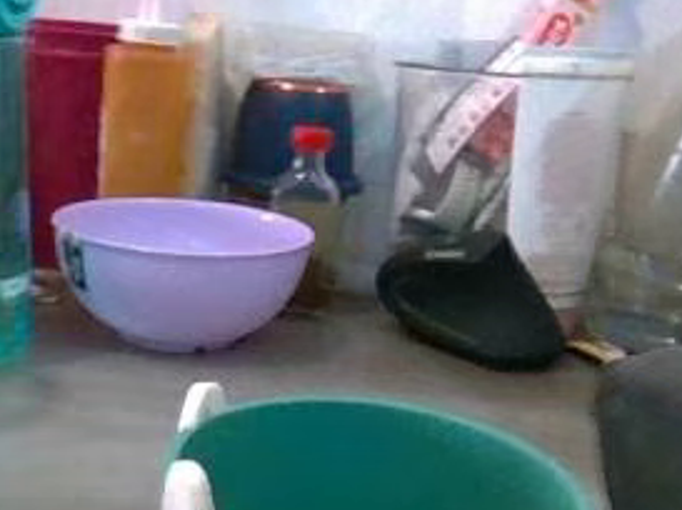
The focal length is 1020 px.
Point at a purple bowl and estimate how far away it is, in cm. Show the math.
Location: (181, 273)
Edges: (66, 275), (301, 275)
Size in pixels = 301 − 66 = 235 px
Actual size ≈ 12.3 cm
Depth = focal length × actual size ÷ size in pixels = 1020 × 12.3 ÷ 235 = 53.4 cm
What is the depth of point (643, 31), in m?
0.62
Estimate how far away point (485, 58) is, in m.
0.64
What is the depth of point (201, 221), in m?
0.61
